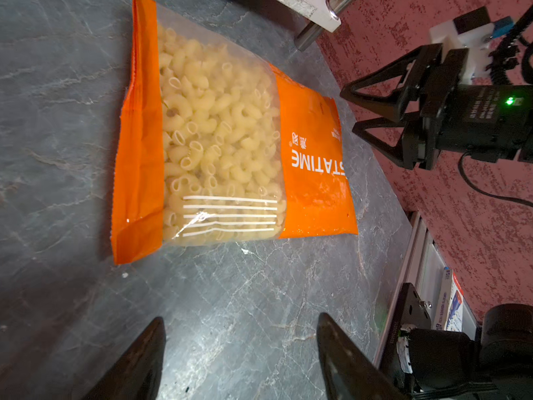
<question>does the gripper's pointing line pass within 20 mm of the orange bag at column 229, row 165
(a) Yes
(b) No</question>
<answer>(b)</answer>
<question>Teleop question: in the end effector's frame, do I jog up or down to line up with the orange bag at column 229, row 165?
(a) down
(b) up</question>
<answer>(b)</answer>
